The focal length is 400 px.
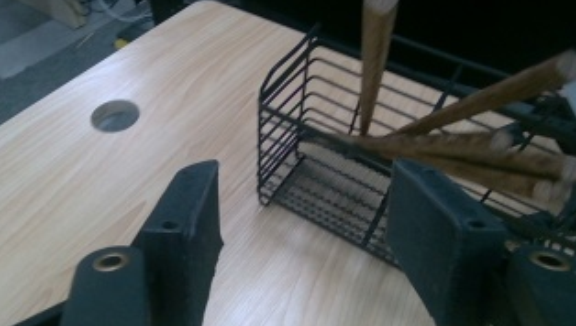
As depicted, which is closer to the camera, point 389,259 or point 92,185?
point 389,259

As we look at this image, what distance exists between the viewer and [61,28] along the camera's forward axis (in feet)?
5.015

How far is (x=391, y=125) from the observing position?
1.389ft

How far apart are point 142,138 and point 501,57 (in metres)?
1.059

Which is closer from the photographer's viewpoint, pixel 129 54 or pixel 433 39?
pixel 129 54

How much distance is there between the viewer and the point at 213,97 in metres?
0.434

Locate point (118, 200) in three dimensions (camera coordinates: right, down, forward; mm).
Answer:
(-148, 33, 338)

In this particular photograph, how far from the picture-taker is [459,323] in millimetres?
77

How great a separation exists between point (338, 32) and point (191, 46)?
0.978 m

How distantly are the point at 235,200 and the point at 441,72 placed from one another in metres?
1.076

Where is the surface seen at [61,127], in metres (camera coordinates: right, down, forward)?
(-0.229, -0.036, 0.389)

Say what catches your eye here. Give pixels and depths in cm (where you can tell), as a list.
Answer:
- basket (307, 132)
- sticks (465, 143): 15.2 cm

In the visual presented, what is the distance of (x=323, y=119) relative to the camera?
0.422 meters

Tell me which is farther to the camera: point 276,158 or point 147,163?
point 147,163

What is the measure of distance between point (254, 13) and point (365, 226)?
1376mm

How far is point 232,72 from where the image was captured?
0.465 meters

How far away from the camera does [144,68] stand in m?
0.459

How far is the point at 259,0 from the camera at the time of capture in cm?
149.3
